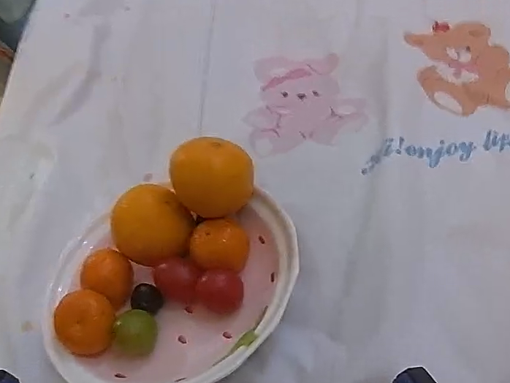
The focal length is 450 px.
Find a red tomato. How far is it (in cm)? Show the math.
Pixel: (221, 288)
Edge pixels: (196, 292), (243, 292)
Apparent size = 243 − 196 = 47 px
Physical size ≈ 3.2 cm
Distance = focal length × physical size / apparent size = 450 × 3.2 / 47 = 30.6 cm
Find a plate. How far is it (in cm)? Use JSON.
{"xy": [201, 347], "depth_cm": 29.6}
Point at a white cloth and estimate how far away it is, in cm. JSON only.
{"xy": [444, 251], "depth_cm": 25.5}
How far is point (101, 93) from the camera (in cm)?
51.7
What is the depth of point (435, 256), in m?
0.257
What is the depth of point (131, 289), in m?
0.336
